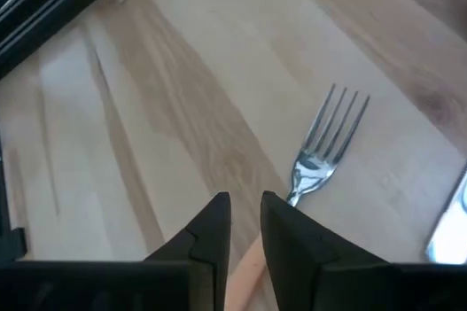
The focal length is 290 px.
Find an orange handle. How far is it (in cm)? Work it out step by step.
Pixel: (245, 278)
Edge pixels: (235, 268), (259, 279)
Apparent size = √((259 − 235)² + (279 − 268)²) = 26 px
Physical size ≈ 1.5 cm
Depth = focal length × physical size ÷ apparent size = 290 × 1.5 ÷ 26 = 16.7 cm
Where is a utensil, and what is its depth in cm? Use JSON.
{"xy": [319, 156], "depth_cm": 17.4}
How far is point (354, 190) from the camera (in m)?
0.163
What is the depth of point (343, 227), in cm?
16.0
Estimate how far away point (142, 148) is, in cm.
22.8
